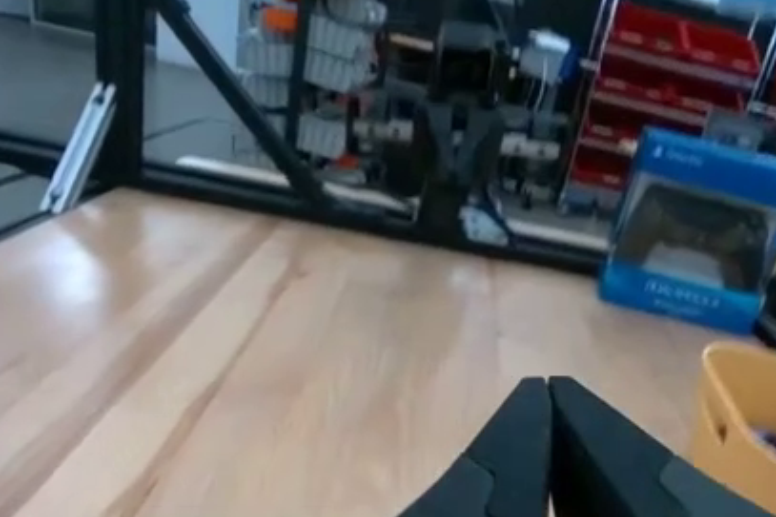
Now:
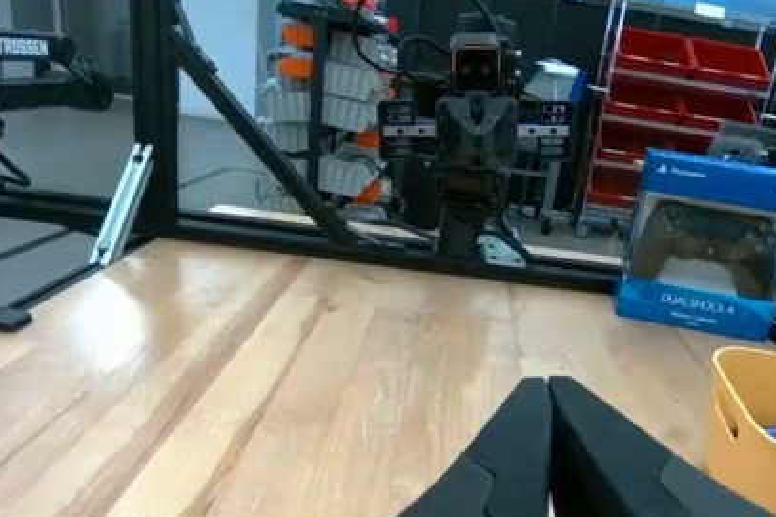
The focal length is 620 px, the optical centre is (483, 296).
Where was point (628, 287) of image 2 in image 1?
[612, 271]
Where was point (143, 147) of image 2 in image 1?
[106, 89]
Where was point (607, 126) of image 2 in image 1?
[594, 105]
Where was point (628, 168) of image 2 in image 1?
[612, 150]
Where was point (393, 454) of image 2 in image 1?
[360, 438]
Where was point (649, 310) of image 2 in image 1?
[632, 296]
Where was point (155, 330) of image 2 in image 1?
[107, 288]
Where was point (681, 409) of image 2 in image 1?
[662, 402]
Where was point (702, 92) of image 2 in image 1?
[692, 78]
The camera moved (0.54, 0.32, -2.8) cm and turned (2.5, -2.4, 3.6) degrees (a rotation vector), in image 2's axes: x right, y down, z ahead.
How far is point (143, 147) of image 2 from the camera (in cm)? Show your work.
In image 1: (106, 89)
Lens distortion: small
Without the rotation = (106, 89) rotated by (-2.5, 2.4, -3.6) degrees = (134, 145)
Shift in x = 134 - 143 = -9 px, too small to triangulate
Depth by eye ≈ 68.8 cm
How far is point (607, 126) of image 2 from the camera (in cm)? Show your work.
In image 1: (594, 105)
Lens distortion: small
Without the rotation = (594, 105) rotated by (-2.5, 2.4, -3.6) degrees = (608, 126)
Shift in x = 608 - 607 = 1 px, too small to triangulate
Depth by eye ≈ 398.4 cm
